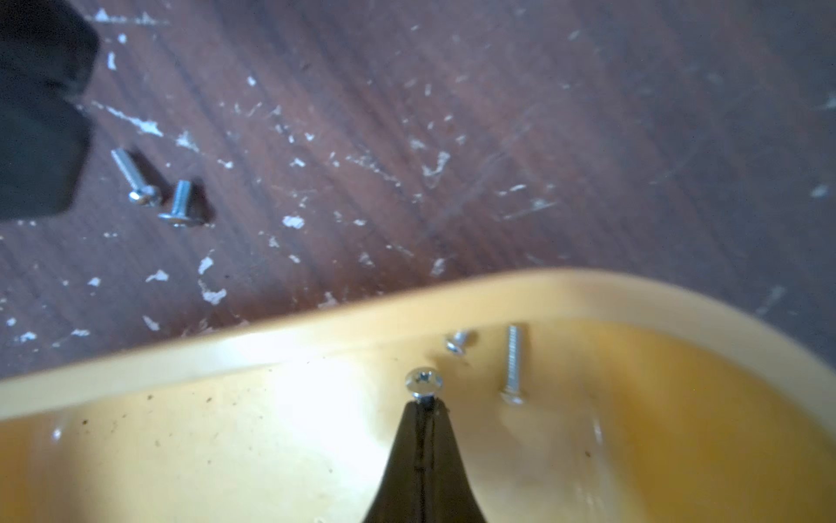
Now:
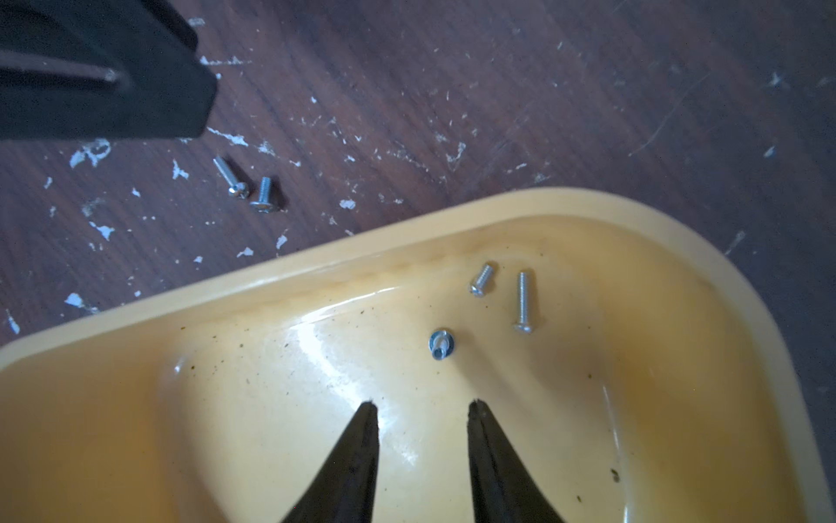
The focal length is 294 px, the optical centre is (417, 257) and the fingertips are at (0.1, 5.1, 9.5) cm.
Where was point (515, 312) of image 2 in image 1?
[503, 375]
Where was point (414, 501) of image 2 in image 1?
out of view
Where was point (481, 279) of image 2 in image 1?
[461, 334]
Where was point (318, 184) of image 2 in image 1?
[255, 193]
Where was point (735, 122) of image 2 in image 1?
[782, 151]
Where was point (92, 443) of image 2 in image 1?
out of view
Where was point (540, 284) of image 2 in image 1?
[535, 339]
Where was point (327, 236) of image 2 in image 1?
[266, 261]
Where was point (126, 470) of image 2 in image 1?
out of view
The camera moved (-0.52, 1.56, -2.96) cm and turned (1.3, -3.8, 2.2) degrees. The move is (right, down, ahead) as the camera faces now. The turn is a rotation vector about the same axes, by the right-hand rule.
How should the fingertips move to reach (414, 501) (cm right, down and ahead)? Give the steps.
In image 1: out of view, so can't triangulate
Depth by eye ≈ 13.8 cm
Right of the camera ≈ -0.1 cm
Down from the camera ≈ 10.7 cm
From the fingertips = (right, down, depth) − fingertips = (-0.1, 10.7, 13.8) − (0.1, 5.1, 9.5) = (-0.2, 5.6, 4.3) cm
Between the fingers? no
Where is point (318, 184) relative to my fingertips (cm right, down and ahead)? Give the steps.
In image 1: (255, 193)
Lens distortion: small
Without the rotation = (255, 193) rotated by (-1.3, 3.8, -2.2) degrees = (278, 208)
Parallax in x = 278 − 318 = -40 px
Pixels from centre = 278 − 417 = -139 px
Depth = (focal length × move right − pixels from centre × move ahead) ÷ parallax = (294 × (-0.52) − (-139) × (-2.96)) ÷ (-40) = (-152.88 − 411.44) ÷ (-40) = -564.32 ÷ (-40) = 14.1 cm
Right of the camera ≈ -4.8 cm
Down from the camera ≈ -3.3 cm
From the fingertips = (right, down, depth) − fingertips = (-4.8, -3.3, 14.1) − (0.1, 5.1, 9.5) = (-4.9, -8.4, 4.6) cm
Between the fingers? no
